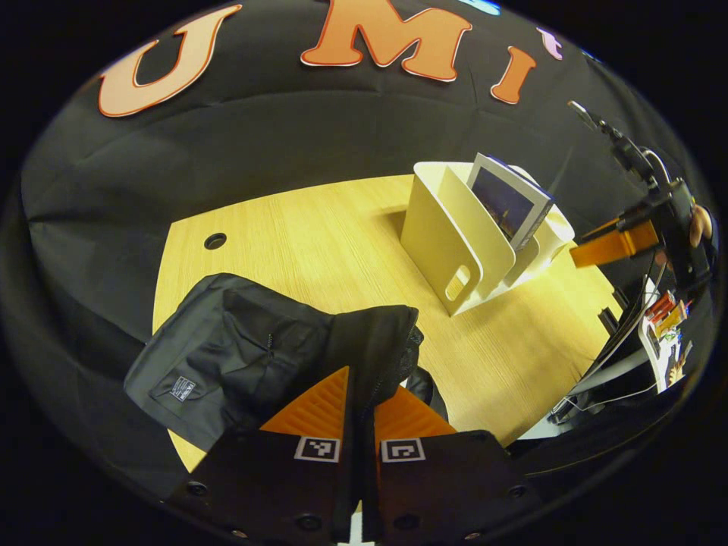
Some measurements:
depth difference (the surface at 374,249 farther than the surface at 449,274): 14.0 centimeters
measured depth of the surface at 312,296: 46.8 centimeters
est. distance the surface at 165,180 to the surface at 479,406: 88.6 centimeters
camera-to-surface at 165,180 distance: 41.6 centimeters
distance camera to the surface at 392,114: 52.4 centimeters
